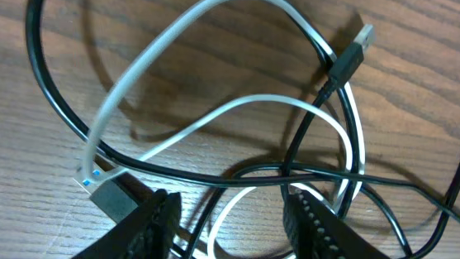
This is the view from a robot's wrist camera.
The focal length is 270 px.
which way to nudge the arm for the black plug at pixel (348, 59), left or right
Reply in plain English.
To line up with the black plug at pixel (348, 59), the gripper must shift right.
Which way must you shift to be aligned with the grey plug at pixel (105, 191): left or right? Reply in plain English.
Horizontally, the grey plug at pixel (105, 191) is offset from the gripper to the left.
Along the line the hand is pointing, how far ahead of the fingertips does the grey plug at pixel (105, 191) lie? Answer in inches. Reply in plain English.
The approach-axis offset between the TCP and the grey plug at pixel (105, 191) is 1.0 in.
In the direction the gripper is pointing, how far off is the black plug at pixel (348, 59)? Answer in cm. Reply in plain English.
For the fingertips to be even with the black plug at pixel (348, 59), the arm must advance 6.5 cm.
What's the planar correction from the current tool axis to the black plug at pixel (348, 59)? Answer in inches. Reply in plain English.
Aligning the claw with the black plug at pixel (348, 59) in the gripper's own frame takes 2.4 in right and 1.4 in up.
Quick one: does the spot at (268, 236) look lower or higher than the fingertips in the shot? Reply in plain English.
The spot at (268, 236) is lower in the shot.
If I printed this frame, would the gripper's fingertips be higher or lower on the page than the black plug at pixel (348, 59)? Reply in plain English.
In the frame, the gripper's fingertips appear lower than the black plug at pixel (348, 59).
